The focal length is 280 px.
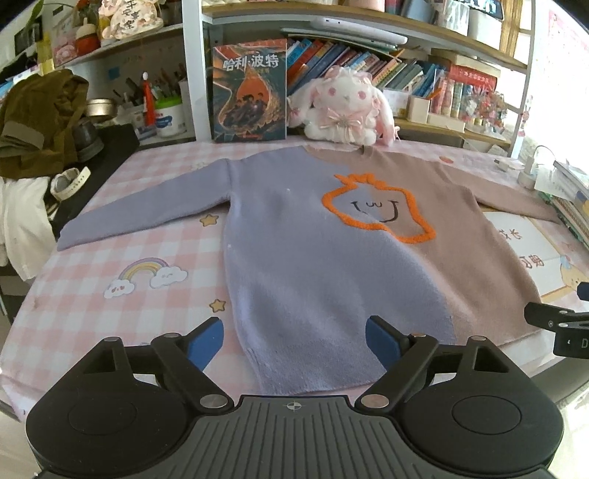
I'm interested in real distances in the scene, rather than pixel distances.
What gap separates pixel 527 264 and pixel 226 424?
0.430 m

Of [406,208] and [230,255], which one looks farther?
[406,208]

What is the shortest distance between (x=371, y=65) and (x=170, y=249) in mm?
659

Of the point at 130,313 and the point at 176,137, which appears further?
the point at 176,137

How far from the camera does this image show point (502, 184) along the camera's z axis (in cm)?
46.8

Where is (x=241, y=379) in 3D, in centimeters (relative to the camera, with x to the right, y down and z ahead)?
(-4.2, 9.8, 19.7)

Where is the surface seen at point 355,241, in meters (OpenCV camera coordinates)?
(0.063, -0.014, 0.288)

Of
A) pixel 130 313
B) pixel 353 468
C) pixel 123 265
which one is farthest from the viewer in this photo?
pixel 123 265

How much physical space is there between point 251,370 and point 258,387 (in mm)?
16

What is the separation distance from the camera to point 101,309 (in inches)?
9.31

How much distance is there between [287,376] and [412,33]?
830 mm

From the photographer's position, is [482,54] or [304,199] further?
[482,54]

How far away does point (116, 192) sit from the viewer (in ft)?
1.379

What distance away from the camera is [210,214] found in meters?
0.359

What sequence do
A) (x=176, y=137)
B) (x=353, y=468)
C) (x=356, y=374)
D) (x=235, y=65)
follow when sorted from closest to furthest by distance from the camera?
1. (x=353, y=468)
2. (x=356, y=374)
3. (x=235, y=65)
4. (x=176, y=137)

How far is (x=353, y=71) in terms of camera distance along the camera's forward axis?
48.7 centimetres

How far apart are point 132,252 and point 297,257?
0.678ft

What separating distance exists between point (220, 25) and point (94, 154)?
1.765ft

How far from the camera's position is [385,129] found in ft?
1.747

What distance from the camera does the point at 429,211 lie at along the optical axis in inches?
14.22

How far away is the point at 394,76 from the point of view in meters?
0.587

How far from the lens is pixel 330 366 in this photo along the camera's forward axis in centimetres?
20.0

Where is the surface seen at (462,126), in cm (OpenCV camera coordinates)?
(47.8, -36.8, 61.9)
